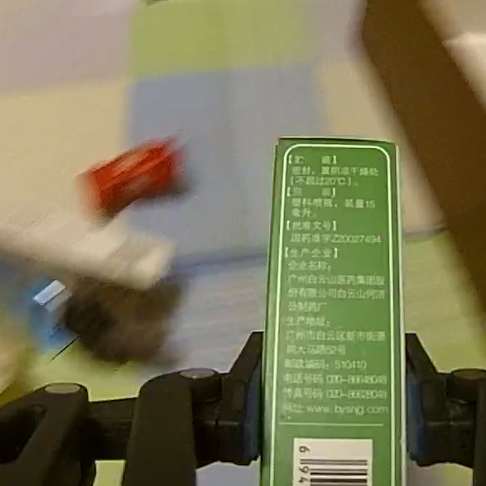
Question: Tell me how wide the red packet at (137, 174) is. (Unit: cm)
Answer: 3

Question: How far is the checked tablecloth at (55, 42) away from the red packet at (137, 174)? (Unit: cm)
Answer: 19

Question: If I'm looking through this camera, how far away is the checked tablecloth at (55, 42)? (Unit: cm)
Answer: 46

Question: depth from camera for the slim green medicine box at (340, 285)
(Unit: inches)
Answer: 5

